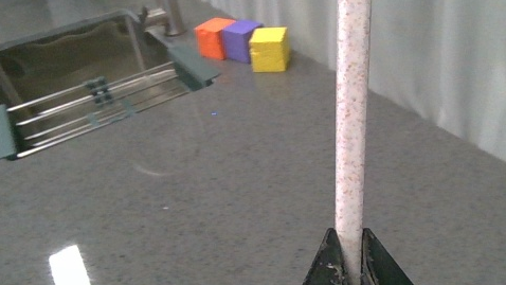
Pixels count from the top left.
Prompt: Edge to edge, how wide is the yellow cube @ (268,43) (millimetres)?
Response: about 72 millimetres

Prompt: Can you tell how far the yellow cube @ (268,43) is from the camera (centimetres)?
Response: about 76.3 centimetres

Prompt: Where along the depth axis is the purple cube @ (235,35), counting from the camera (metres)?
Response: about 0.813 metres

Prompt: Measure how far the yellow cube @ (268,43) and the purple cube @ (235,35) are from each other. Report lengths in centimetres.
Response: about 8.9 centimetres

